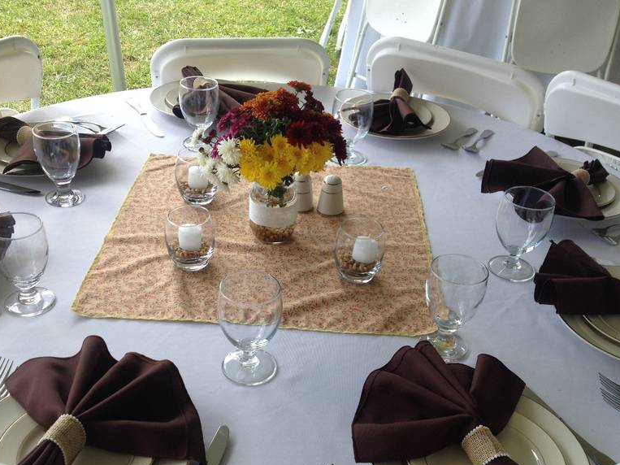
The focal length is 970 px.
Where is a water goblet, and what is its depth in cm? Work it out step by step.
Position in the image: (249, 324)
Edge pixels: (249, 271), (249, 385)
Size in pixels = 385 - 271 = 114 px
True size ≈ 15.4 cm
Distance from the camera = focal length × true size / size in pixels = 970 × 15.4 / 114 = 131.0 cm
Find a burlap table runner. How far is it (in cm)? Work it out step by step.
Position in the image: (291, 262)
Edge pixels: (96, 258), (430, 258)
Size in pixels = 430 - 96 = 334 px
True size ≈ 53.9 cm
Distance from the camera = focal length × true size / size in pixels = 970 × 53.9 / 334 = 156.5 cm
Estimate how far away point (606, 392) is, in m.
1.323
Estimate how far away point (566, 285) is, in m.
1.422
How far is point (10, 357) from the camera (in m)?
1.340
